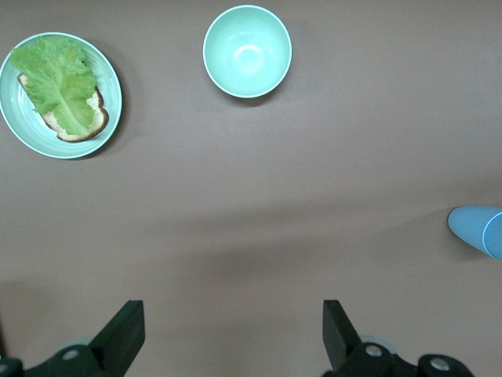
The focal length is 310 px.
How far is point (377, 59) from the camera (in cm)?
51.3
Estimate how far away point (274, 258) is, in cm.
56.2
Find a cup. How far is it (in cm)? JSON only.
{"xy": [476, 224], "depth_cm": 47.9}
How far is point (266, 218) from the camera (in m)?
0.551
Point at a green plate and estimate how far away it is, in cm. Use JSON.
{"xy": [27, 125], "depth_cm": 51.3}
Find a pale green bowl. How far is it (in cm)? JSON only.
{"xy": [246, 51], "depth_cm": 50.1}
